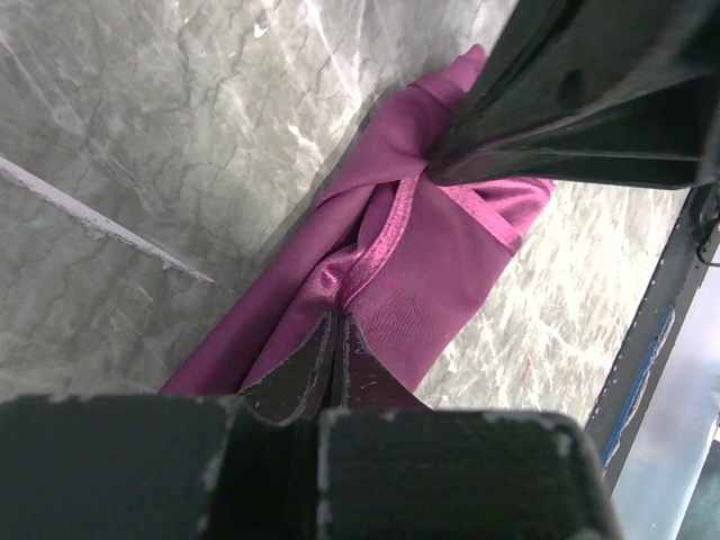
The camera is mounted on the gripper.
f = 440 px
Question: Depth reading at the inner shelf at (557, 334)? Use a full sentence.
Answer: This image doesn't seem to have an inner shelf in it.

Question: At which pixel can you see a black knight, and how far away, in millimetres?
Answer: The camera can't see the black knight from here.

